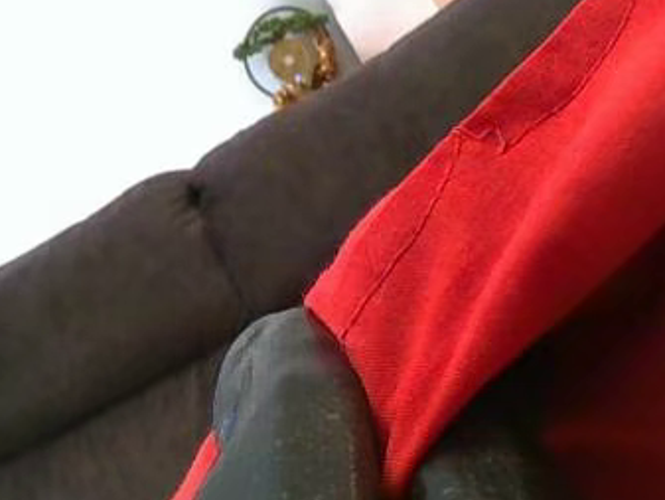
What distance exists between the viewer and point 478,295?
2.72 inches

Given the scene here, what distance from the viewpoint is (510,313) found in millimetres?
65

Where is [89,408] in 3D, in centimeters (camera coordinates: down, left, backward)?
(19.2, 29.6, -95.8)

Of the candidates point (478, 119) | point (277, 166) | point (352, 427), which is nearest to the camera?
point (352, 427)

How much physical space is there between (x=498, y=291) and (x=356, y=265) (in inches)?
0.86

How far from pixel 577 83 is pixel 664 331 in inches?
1.03

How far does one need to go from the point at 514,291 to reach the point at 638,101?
0.02 m

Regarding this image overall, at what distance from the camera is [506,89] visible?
8.6 centimetres

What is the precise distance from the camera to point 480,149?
0.275 ft

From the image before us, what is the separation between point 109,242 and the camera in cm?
94.5

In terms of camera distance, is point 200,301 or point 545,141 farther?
point 200,301

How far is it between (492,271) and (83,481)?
3.174 ft

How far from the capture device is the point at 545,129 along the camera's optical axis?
0.08m

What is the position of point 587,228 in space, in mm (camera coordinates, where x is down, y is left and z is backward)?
(-2, -20, -65)

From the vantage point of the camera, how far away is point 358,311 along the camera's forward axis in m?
0.08

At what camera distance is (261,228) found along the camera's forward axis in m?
0.93

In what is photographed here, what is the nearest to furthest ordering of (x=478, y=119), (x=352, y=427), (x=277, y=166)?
(x=352, y=427)
(x=478, y=119)
(x=277, y=166)

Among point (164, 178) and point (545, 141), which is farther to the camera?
point (164, 178)

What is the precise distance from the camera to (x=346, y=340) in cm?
7.7

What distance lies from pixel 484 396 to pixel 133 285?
2.965 feet

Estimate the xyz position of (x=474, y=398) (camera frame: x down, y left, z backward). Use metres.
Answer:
(0.012, -0.012, -0.066)

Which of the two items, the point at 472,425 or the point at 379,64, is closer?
the point at 472,425

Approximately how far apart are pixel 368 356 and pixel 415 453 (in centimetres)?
1.3
